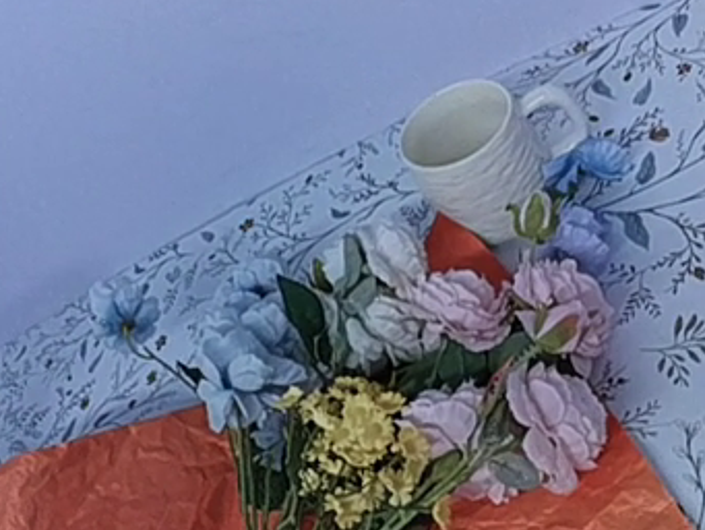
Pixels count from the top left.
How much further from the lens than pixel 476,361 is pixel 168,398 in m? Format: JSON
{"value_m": 0.204}

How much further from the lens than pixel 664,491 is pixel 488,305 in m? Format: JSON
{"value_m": 0.075}

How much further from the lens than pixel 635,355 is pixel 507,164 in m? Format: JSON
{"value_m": 0.063}

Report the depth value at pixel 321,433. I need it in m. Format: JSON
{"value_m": 0.405}

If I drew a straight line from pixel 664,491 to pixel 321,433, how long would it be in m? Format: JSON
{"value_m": 0.198}

